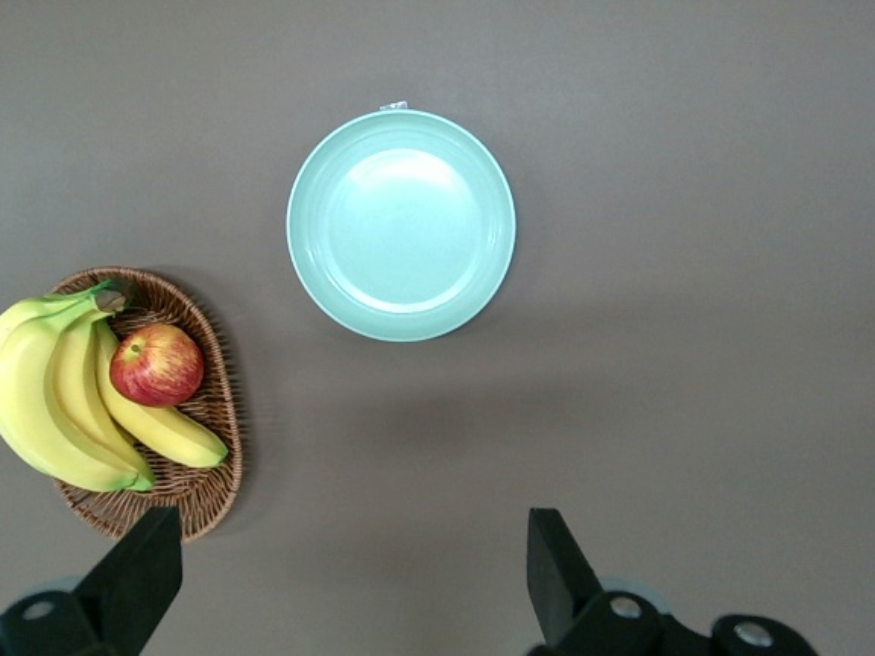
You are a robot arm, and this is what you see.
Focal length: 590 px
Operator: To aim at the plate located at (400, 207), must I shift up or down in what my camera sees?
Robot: up
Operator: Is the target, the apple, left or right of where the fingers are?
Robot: left
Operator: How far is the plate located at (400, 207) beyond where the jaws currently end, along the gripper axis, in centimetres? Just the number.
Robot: 36.8
